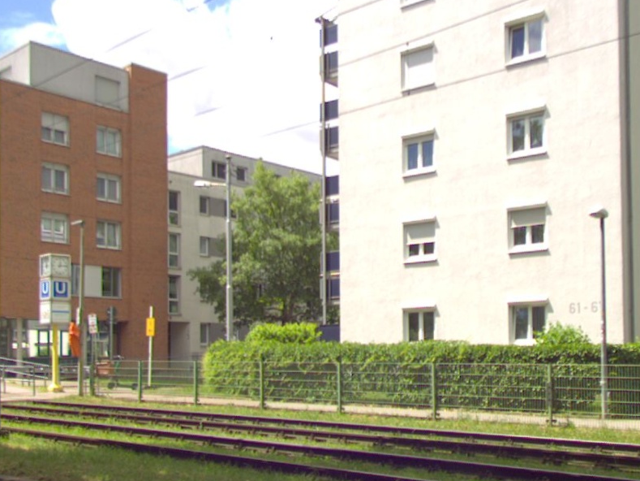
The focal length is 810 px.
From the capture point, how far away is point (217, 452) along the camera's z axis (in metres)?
10.6

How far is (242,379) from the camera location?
73.3 ft

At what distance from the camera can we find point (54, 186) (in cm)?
4750

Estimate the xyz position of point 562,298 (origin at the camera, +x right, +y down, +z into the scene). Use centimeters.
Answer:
(692, 161, 2291)

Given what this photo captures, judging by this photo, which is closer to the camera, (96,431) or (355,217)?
(96,431)

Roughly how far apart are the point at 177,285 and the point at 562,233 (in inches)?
1390

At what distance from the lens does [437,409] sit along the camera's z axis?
15595 millimetres

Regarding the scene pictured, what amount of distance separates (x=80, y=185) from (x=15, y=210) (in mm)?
4439

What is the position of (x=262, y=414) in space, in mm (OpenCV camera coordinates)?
(-1301, 3803, 17920)

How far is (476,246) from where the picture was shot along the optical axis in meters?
24.8

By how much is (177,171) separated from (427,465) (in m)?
51.4

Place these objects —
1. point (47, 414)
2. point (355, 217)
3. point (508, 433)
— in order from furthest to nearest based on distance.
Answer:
point (355, 217)
point (47, 414)
point (508, 433)

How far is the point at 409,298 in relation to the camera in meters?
26.1

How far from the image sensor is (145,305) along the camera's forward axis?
50.2 metres

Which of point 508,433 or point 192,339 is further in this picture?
point 192,339

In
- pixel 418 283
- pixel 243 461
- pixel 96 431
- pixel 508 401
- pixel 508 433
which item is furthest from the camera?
pixel 418 283

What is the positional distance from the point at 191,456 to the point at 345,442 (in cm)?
301

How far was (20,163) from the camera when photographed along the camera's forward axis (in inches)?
1801

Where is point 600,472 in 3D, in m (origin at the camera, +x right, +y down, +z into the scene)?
(3.41, 2.72, 9.54)

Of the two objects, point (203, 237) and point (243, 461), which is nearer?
point (243, 461)

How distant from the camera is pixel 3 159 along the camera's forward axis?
147 ft

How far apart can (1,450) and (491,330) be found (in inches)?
660

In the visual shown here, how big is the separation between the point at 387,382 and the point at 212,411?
4.82 metres
